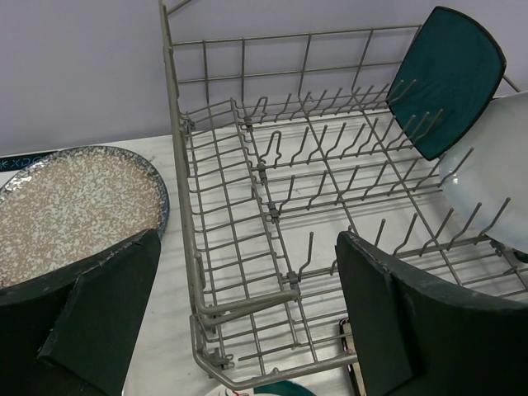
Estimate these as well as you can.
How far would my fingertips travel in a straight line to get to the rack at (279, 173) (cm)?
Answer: 40.8 cm.
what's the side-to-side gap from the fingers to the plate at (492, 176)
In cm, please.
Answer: Right by 31.9 cm.
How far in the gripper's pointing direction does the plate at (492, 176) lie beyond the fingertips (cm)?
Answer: 21.8 cm.
